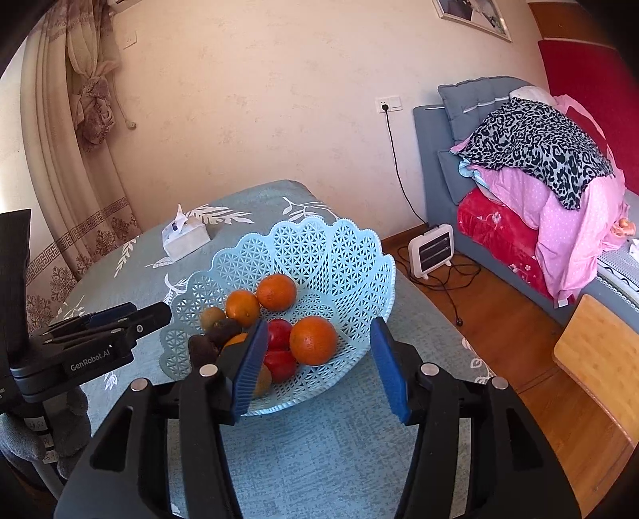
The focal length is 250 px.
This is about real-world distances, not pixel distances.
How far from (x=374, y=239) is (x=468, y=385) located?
0.492 feet

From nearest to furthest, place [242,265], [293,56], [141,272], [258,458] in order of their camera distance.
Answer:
[258,458] < [242,265] < [141,272] < [293,56]

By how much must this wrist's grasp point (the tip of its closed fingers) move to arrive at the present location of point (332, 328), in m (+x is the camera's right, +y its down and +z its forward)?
(0.010, 0.012, 0.045)

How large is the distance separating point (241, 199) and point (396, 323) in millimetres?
522

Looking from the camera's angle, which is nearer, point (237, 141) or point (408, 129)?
point (237, 141)

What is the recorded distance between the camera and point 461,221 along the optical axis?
119.3 cm

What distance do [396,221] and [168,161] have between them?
1404 millimetres

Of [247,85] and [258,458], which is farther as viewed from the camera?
[247,85]

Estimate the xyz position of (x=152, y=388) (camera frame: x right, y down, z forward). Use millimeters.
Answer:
(-56, 43, 61)

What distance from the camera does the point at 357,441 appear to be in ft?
0.388

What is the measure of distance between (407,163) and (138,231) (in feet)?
5.282

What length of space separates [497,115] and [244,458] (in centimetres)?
166.3

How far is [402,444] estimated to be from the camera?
4.25 inches

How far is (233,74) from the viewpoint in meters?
0.905

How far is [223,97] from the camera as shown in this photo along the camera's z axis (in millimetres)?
950

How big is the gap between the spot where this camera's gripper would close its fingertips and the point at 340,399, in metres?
0.063

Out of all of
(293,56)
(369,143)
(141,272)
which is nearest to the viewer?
(141,272)

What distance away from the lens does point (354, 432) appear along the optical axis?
4.90 inches

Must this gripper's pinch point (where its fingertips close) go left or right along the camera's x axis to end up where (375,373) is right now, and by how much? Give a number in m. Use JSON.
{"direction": "right", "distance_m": 0.041}

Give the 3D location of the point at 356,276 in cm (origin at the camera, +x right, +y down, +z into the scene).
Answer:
(3.7, 1.4, 22.7)

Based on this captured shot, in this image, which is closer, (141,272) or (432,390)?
(432,390)

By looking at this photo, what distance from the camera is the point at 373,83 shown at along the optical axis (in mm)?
1095

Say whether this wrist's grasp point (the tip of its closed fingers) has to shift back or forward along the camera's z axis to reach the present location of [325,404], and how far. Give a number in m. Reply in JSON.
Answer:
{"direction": "forward", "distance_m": 0.020}

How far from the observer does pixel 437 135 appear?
1.204 meters

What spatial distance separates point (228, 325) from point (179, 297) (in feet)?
0.252

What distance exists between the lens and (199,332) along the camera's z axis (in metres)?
0.221

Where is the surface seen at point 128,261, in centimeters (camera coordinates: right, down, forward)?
(-49.1, -0.1, 50.6)
